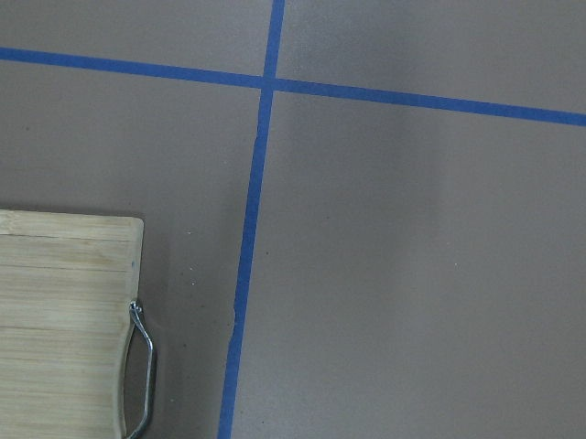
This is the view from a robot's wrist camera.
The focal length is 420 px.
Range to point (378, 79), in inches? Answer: 14.0 in
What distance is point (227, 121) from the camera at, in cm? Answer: 34.7 cm
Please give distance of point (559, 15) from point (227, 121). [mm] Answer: 302 mm
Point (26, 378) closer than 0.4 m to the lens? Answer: Yes
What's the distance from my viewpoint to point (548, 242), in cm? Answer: 34.7 cm
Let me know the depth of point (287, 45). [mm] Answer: 355 mm
